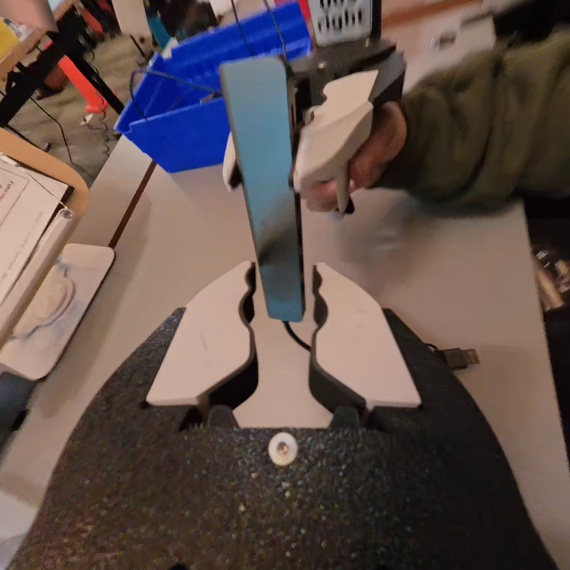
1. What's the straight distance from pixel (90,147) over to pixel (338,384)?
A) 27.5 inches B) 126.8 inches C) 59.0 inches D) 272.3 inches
B
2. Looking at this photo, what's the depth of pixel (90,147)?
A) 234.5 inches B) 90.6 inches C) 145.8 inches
B
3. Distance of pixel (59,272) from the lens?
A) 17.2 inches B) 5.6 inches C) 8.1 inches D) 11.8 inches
A
